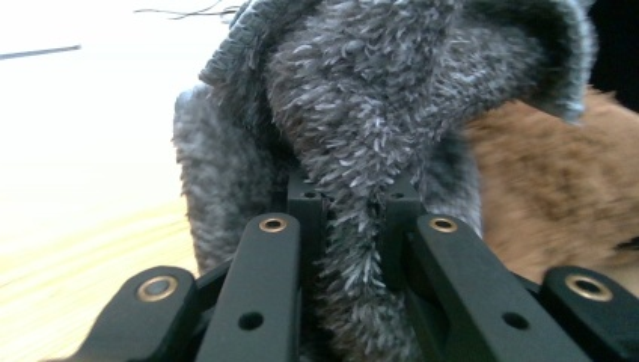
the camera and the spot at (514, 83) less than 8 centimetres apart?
no
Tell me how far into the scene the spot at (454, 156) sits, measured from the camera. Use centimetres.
12.2 centimetres
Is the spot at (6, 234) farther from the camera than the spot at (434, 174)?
yes
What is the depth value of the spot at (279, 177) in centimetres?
11.6 centimetres
